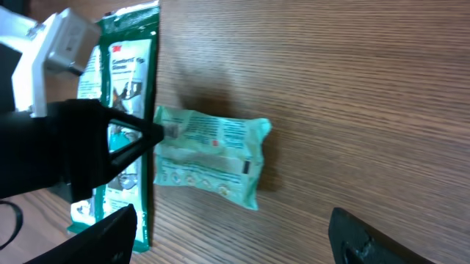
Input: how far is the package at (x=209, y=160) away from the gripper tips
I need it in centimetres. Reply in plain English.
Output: From the end effector fingertips to the package at (x=209, y=160) it is 11.8 centimeters.
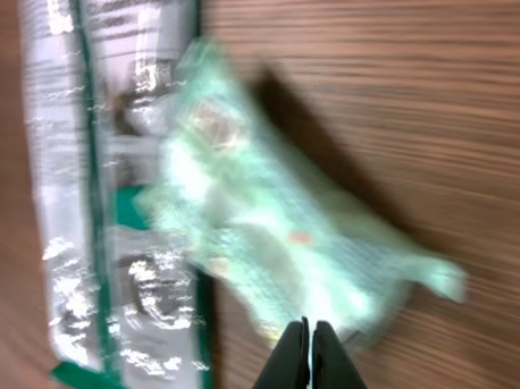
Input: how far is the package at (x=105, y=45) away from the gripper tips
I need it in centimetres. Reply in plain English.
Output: From the end effector fingertips to the package at (x=105, y=45) it is 17.3 centimeters.
